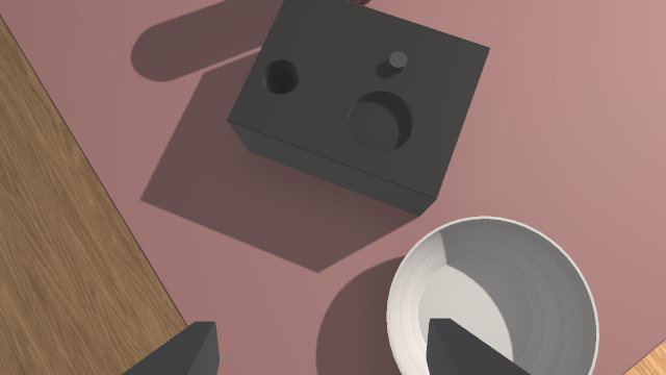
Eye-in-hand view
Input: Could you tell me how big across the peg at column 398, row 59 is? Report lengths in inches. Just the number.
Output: 0.5
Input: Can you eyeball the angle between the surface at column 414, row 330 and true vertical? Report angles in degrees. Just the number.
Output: 48
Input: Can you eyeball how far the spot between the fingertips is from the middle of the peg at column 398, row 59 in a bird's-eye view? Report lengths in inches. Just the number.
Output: 6.8
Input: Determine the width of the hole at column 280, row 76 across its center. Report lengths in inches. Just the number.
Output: 1.0
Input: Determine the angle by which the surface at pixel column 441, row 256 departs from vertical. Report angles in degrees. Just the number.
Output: 46
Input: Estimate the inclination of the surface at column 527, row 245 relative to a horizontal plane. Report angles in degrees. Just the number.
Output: 59
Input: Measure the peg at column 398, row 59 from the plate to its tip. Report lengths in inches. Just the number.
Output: 0.3
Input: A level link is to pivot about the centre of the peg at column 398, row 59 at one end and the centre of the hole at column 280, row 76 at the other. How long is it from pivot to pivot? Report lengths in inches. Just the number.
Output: 3.2
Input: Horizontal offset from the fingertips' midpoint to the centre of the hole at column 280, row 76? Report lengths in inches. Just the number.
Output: 6.4
